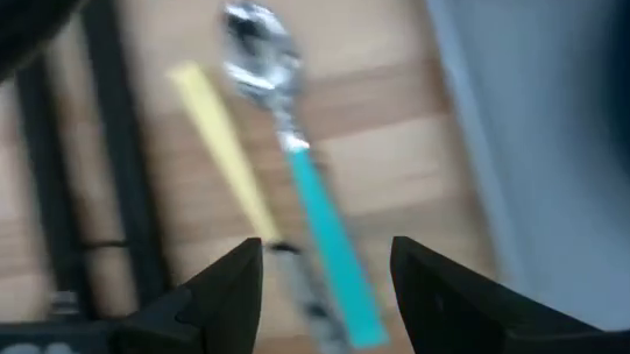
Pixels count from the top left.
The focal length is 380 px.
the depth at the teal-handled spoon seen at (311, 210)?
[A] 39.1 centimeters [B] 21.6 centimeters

B

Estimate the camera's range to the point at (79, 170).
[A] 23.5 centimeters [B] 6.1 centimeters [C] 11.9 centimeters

A

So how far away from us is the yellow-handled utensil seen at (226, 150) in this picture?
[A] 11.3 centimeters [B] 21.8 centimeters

B

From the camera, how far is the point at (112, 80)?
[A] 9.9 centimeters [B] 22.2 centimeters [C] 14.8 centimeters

B

